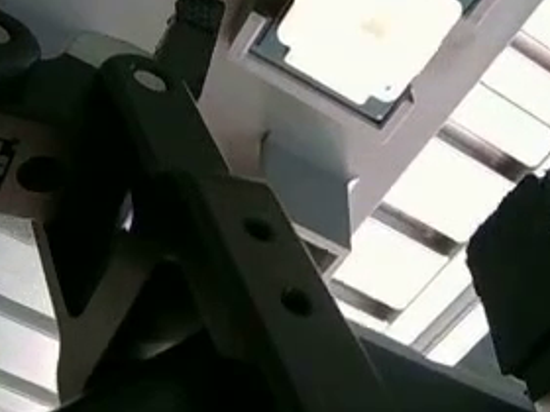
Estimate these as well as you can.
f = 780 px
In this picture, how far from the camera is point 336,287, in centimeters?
I'd estimate 30.9 centimeters.
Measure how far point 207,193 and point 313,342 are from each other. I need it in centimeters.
Best guess: 2.3 centimeters.
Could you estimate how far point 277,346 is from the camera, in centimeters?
I'd say 7.3 centimeters.
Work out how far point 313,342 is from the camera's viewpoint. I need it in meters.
About 0.075 meters from the camera.
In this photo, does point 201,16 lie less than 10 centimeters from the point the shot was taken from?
no
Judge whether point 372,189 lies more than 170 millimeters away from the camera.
yes
